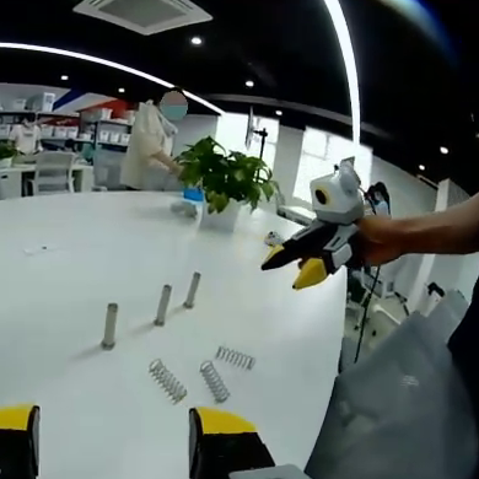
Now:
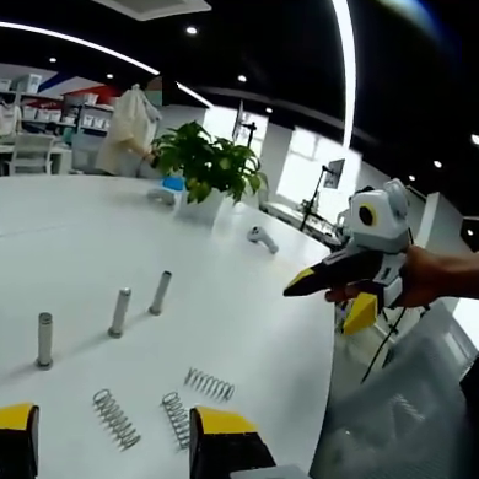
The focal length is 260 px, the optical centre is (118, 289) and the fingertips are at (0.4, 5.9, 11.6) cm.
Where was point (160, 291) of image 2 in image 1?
[192, 289]
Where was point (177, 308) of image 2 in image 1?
[207, 304]
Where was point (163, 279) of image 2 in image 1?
[194, 279]
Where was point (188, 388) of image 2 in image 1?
[219, 360]
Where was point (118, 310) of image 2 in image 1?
[162, 302]
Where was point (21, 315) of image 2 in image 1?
[65, 316]
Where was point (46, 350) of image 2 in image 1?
[110, 333]
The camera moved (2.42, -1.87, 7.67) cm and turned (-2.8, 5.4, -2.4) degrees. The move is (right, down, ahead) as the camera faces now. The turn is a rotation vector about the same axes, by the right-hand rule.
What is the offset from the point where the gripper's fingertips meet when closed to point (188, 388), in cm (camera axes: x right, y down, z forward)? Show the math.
Same point in image 1: (219, 360)
Lens distortion: noticeable, but triangulation still works here
With the camera's turn undone = (219, 360) rotated by (2.8, -5.4, 2.4) degrees = (188, 348)
Parallax in y = 348 - 388 = -40 px
Pixels from centre = 348 - 289 = 59 px
Depth = (focal length * move down - pixels from centre * move ahead) / parallax = (260 * (-1.87) - 59 * 7.67) / (-40) = (-486.2 - 452.53) / (-40) = -938.73 / (-40) = 23.5 cm
Right of the camera ≈ 6.8 cm
Down from the camera ≈ 9.7 cm
From the fingertips = (right, down, depth) - fingertips = (6.8, 9.7, 23.5) - (0.4, 5.9, 11.6) = (6.4, 3.8, 11.9) cm
Between the fingers? no
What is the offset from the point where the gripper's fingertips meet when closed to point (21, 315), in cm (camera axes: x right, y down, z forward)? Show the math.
Same point in image 1: (65, 316)
Lens distortion: too large to triangulate
Estimated depth ≈ 28.0 cm
Right of the camera ≈ -11.1 cm
Down from the camera ≈ 2.9 cm
From the fingertips = (right, down, depth) - fingertips = (-11.1, 2.9, 28.0) - (0.4, 5.9, 11.6) = (-11.5, -3.0, 16.4) cm
Between the fingers? no
